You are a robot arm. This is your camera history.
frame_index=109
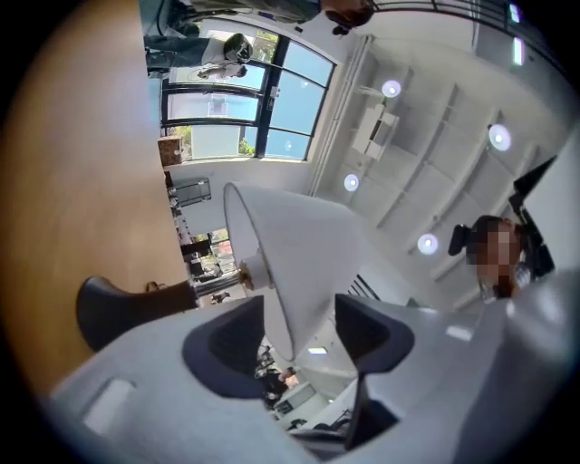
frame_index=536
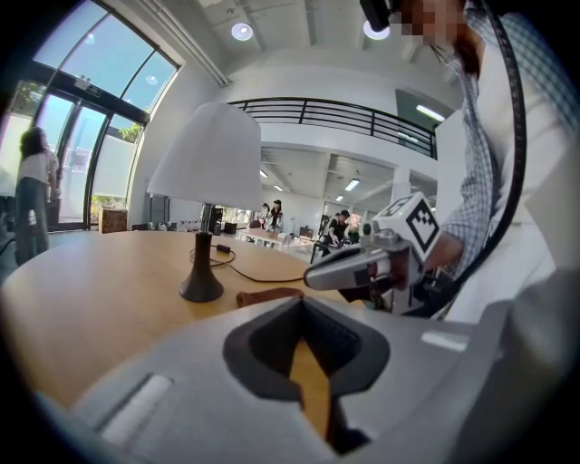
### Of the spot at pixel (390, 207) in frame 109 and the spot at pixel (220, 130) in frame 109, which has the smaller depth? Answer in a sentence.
Between the spot at pixel (390, 207) in frame 109 and the spot at pixel (220, 130) in frame 109, the one closer to the camera is the spot at pixel (220, 130) in frame 109.

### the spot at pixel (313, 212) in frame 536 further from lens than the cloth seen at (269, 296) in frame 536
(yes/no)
Yes.

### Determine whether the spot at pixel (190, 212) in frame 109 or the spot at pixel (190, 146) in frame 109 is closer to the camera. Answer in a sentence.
Comparing the spot at pixel (190, 212) in frame 109 and the spot at pixel (190, 146) in frame 109, the smaller distance from the camera belongs to the spot at pixel (190, 146) in frame 109.

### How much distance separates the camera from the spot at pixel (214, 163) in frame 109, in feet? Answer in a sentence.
The camera sees the spot at pixel (214, 163) in frame 109 at a depth of 9.3 feet.

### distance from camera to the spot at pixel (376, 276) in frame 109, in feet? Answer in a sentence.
The camera's distance to the spot at pixel (376, 276) in frame 109 comes out to 10.4 feet.

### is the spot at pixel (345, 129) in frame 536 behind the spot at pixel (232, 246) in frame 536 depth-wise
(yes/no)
Yes.

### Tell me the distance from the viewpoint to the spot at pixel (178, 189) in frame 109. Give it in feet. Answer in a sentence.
The spot at pixel (178, 189) in frame 109 appears at a camera distance of 8.5 feet.

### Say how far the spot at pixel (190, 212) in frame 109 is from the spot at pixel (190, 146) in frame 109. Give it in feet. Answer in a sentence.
The estimated distance from the spot at pixel (190, 146) in frame 109 to the spot at pixel (190, 212) in frame 109 is 5.7 feet.

